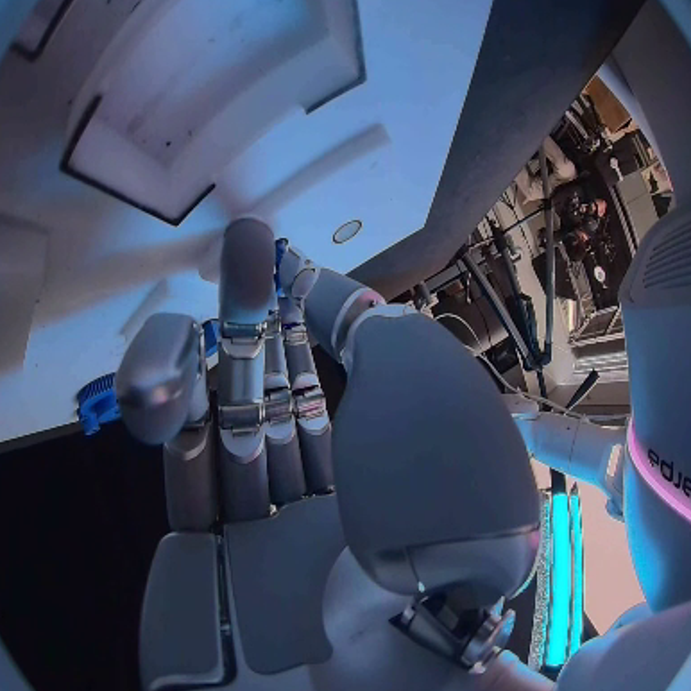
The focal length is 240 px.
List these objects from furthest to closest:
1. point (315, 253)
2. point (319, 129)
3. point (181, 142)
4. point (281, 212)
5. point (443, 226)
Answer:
point (443, 226) → point (315, 253) → point (281, 212) → point (319, 129) → point (181, 142)

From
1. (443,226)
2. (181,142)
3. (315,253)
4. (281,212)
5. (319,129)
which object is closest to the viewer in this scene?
(181,142)

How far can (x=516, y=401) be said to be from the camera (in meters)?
0.431

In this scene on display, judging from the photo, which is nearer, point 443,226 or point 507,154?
point 507,154

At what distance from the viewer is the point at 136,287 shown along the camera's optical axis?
9.3 cm

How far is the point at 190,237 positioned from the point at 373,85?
92mm

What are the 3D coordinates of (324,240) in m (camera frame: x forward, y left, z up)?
(0.163, 0.014, 0.059)

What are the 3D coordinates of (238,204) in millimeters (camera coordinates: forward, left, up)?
(94, 47, 50)

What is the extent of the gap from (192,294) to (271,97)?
0.114m

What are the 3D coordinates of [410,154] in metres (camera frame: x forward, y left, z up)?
(0.122, -0.038, 0.090)

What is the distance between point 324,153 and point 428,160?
8.3 cm

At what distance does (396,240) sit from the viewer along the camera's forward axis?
9.80 inches

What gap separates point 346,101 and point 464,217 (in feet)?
0.949

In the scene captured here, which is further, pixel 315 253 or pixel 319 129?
pixel 315 253

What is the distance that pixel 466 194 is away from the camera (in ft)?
0.735

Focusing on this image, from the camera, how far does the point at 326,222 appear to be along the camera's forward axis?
0.471ft

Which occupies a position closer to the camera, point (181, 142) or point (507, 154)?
point (181, 142)

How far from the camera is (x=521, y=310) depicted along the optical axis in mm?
581

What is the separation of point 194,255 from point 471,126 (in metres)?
0.176

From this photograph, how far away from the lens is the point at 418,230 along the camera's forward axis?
254 mm

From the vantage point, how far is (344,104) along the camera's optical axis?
0.244ft

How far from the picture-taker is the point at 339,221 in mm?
149

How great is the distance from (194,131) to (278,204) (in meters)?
0.062
